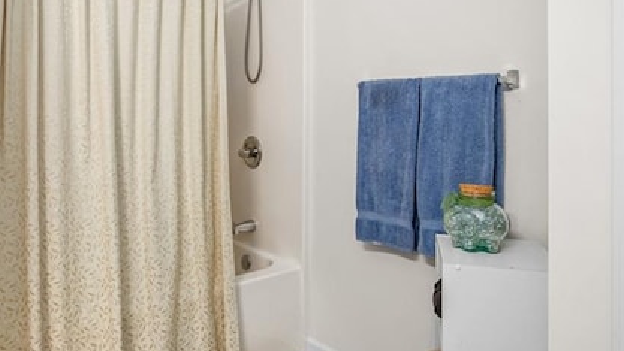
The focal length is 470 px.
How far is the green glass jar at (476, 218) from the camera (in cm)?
136.9
